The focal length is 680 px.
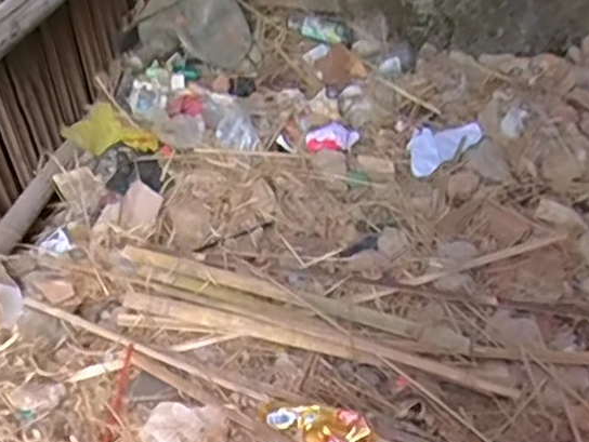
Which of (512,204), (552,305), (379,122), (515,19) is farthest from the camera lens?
(515,19)

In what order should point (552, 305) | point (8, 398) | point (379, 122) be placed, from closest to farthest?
point (8, 398) → point (552, 305) → point (379, 122)

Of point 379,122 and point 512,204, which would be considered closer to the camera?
point 512,204

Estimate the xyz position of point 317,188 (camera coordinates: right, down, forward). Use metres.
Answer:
(0.042, -0.059, 1.248)

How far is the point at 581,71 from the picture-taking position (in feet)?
5.246

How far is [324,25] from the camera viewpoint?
163.4 cm

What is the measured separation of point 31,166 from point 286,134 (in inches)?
19.15

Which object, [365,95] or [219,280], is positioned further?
[365,95]

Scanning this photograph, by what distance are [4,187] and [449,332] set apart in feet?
2.552

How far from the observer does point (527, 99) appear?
144.1 centimetres

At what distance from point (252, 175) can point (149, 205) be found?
0.194 metres

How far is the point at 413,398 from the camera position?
0.943 metres

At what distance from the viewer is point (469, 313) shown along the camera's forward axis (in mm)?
1020

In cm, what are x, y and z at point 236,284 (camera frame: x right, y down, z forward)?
(-9.0, 10.0, 106.6)

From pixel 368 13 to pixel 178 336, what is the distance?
956mm

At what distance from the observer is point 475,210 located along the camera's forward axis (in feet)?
4.021

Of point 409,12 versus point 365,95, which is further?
point 409,12

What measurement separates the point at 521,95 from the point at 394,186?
441 millimetres

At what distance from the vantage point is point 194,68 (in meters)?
1.551

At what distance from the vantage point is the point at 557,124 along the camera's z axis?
52.31 inches

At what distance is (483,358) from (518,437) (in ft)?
0.374

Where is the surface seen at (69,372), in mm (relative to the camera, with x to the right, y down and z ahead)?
(-317, 214, 962)

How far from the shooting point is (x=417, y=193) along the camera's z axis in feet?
4.054
